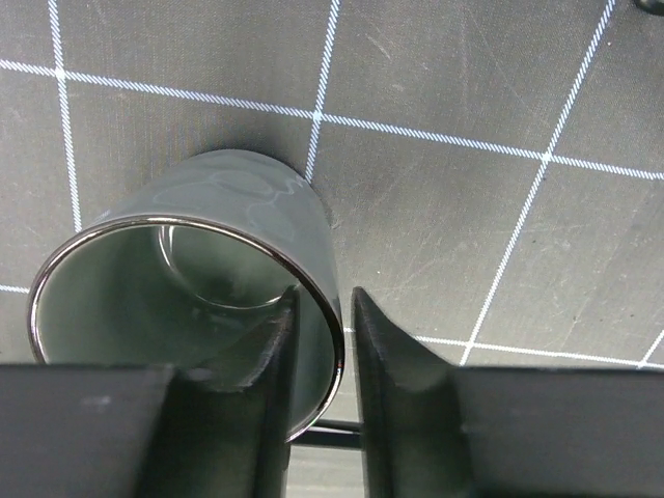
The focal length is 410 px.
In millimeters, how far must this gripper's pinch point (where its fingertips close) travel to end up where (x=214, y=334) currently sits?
67

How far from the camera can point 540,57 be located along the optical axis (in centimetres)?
16.3

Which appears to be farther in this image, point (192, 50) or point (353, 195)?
point (353, 195)

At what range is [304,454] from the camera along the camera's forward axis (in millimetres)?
267

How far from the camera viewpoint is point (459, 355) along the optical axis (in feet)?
0.766

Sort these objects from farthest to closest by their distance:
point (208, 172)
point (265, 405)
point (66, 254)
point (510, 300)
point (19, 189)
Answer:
point (510, 300)
point (19, 189)
point (208, 172)
point (66, 254)
point (265, 405)

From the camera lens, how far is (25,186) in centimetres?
18.2

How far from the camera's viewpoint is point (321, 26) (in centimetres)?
15.6

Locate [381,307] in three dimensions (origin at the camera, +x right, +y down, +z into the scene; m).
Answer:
(0.026, 0.030, 0.217)

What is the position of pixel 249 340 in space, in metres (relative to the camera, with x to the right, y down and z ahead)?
(-0.020, 0.021, 0.098)

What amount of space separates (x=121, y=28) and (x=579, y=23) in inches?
7.01

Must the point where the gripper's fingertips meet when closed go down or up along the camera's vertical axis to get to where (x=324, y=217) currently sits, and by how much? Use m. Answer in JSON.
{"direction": "up", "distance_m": 0.033}

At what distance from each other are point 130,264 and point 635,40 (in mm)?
223

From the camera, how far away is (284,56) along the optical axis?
161 millimetres

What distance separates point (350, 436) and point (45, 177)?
8.82 inches

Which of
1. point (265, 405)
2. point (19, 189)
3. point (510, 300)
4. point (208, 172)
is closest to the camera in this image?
point (265, 405)

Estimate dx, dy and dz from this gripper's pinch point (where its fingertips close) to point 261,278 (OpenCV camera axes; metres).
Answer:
(-0.032, -0.005, 0.052)

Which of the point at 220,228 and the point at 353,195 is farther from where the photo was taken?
the point at 353,195

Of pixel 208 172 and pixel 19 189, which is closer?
pixel 208 172

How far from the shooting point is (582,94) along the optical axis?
170 millimetres

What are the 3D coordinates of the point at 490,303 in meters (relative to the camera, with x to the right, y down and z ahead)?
(0.084, 0.028, 0.218)

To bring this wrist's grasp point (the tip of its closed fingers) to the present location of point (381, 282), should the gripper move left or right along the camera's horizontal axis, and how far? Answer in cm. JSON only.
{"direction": "right", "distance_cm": 2.8}

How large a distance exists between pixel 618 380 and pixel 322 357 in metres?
0.105

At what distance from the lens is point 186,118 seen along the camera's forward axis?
0.560 feet

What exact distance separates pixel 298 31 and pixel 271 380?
13.4 centimetres

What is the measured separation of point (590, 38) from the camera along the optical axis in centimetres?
16.1

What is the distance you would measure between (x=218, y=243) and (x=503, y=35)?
0.150 meters
